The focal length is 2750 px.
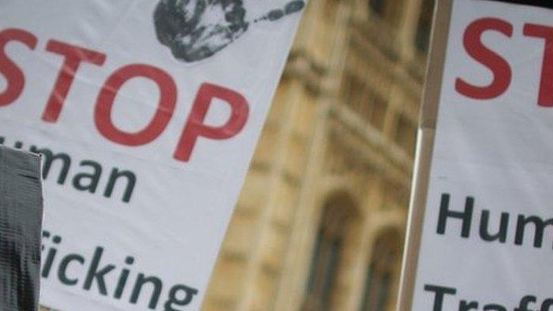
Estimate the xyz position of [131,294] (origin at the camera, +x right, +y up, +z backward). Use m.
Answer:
(-0.42, -0.41, -7.98)

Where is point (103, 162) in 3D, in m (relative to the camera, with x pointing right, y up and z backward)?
(-0.53, -0.02, -8.39)

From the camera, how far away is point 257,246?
6106cm

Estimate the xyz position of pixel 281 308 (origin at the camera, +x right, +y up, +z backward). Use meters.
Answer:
(0.12, -3.47, -62.33)

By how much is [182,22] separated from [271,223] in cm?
5349

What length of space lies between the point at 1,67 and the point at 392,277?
66.6 m

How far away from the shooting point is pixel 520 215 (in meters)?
7.82

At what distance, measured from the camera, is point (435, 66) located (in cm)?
833

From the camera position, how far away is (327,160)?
229 ft

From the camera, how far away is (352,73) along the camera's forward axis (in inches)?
2827

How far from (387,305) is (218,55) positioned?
218 feet

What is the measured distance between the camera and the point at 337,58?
6752 cm

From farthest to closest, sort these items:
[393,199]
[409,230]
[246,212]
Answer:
[393,199] → [246,212] → [409,230]

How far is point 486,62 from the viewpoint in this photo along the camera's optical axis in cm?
829

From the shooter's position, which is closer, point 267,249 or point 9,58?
point 9,58

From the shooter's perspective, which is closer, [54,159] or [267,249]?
[54,159]

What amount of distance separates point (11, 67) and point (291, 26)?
35.6 inches

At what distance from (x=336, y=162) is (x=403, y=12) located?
18.1 ft

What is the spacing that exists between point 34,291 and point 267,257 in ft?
189

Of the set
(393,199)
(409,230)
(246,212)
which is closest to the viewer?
(409,230)

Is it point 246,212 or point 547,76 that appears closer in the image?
point 547,76

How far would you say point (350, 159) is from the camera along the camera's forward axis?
233 feet

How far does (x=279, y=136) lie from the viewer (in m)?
63.6
